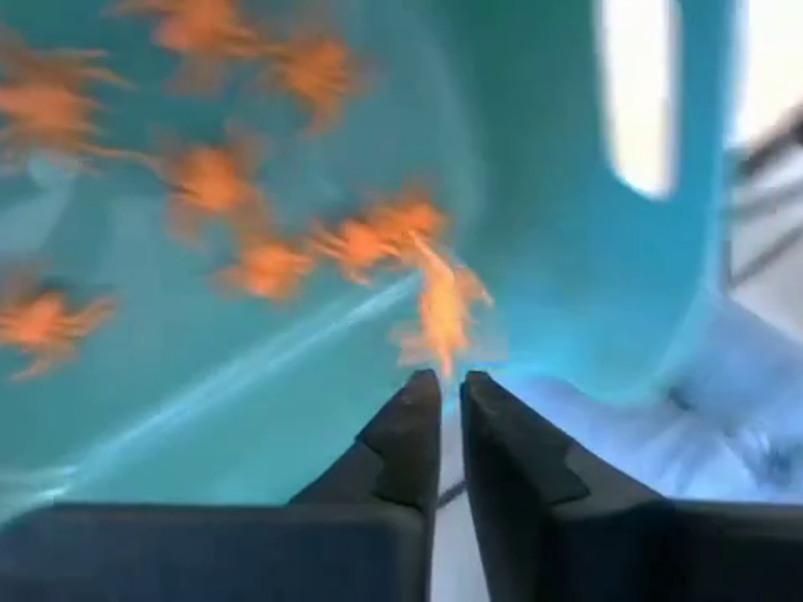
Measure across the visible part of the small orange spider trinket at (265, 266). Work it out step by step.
Physical size ≈ 1.7 cm
Edge pixels: (259, 295), (272, 239)
Size in pixels = sqrt((272 - 259)^2 + (295 - 239)^2) = 57 px
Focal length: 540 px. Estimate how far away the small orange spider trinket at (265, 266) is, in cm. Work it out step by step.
Depth = focal length * physical size / size in pixels = 540 * 1.7 / 57 = 16.1 cm
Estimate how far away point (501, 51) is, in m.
0.133
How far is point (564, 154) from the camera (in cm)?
13.8
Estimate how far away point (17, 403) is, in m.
0.144
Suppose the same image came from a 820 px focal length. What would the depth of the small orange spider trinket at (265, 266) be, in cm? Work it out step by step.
Depth = focal length * physical size / size in pixels = 820 * 1.7 / 57 = 24.5 cm
